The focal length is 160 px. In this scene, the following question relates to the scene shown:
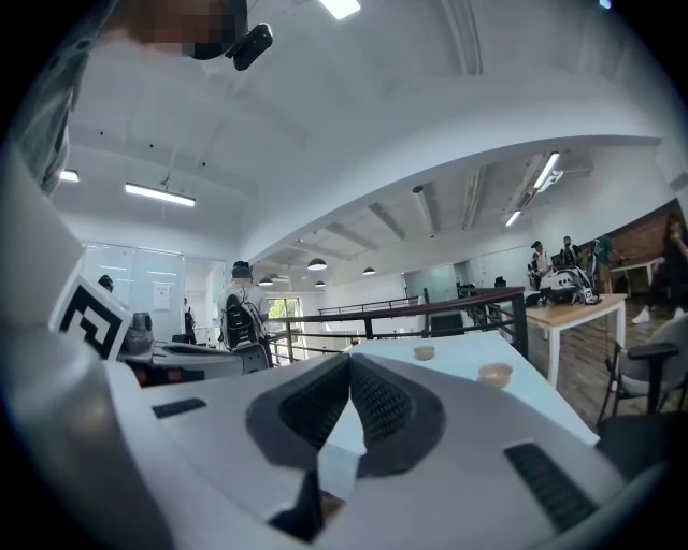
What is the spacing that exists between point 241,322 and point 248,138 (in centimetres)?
280.3

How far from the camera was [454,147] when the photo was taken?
1.092m

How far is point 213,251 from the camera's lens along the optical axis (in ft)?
10.203

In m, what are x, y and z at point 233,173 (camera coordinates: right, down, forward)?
(-2.297, -1.987, 2.489)

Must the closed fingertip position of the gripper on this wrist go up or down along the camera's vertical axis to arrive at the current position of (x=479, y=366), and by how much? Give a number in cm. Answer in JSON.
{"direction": "down", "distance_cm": 32.2}

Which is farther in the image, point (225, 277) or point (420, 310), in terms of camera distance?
point (225, 277)

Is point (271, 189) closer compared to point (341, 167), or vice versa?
point (341, 167)

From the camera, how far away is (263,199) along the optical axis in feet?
9.538

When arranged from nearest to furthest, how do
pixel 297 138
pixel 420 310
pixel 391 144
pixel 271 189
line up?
pixel 420 310, pixel 391 144, pixel 297 138, pixel 271 189

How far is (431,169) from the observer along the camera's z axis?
3.993 ft

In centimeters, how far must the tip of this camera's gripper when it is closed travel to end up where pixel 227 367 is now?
12.9

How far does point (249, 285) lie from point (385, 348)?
1.336 m

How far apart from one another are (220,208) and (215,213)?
188 millimetres

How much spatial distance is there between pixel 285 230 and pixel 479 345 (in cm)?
250.9

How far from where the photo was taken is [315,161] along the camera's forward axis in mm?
2111

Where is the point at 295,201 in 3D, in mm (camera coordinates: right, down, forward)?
(-837, -1098, 2251)

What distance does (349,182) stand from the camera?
5.552 feet

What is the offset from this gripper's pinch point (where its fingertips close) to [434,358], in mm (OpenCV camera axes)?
(433, 373, 620)

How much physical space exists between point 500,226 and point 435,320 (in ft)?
14.159

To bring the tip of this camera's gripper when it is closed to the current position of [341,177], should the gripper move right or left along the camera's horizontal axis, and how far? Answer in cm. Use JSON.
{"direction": "left", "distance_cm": 11.0}

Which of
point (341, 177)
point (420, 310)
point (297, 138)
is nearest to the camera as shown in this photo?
point (420, 310)

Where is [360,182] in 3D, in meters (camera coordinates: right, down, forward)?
(0.103, -0.995, 1.612)

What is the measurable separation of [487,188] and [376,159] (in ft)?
12.700

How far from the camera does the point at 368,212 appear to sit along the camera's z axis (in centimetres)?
460.7

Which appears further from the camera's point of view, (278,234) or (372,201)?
(278,234)

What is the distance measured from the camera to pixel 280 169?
8.847 ft

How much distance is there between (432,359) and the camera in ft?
2.350
